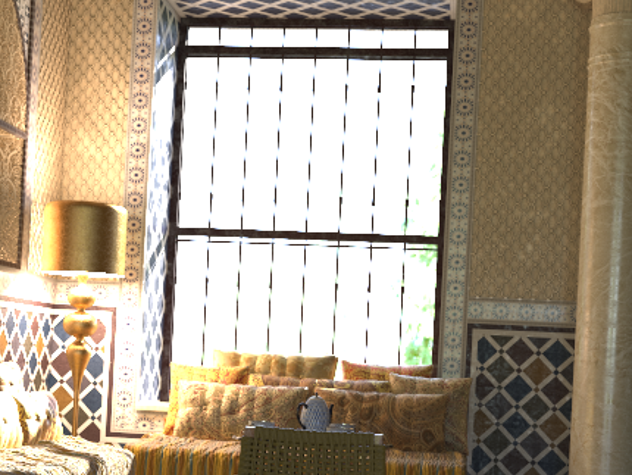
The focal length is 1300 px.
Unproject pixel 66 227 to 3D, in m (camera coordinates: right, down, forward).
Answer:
(-2.16, -0.09, 11.25)

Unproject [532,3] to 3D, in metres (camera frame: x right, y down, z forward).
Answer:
(1.96, -2.10, 12.15)

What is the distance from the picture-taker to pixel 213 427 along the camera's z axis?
11.3m

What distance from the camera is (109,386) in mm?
12225

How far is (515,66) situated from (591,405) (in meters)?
3.23

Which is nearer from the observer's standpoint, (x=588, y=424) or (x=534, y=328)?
(x=588, y=424)

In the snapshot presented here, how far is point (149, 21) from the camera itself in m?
12.5

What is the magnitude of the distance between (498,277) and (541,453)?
64.5 inches

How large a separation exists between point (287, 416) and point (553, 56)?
406 centimetres

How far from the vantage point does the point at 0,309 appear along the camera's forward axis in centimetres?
1093

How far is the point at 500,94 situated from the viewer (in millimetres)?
12091

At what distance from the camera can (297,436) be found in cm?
556

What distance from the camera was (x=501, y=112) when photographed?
1207 cm

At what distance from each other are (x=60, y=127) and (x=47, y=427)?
3.72 metres

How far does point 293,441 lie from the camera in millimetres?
5559

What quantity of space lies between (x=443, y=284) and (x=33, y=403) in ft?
13.6

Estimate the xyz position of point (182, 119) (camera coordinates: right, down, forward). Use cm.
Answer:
(-137, -120, 1343)

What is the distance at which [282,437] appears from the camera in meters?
5.57

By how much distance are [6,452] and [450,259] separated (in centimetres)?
486
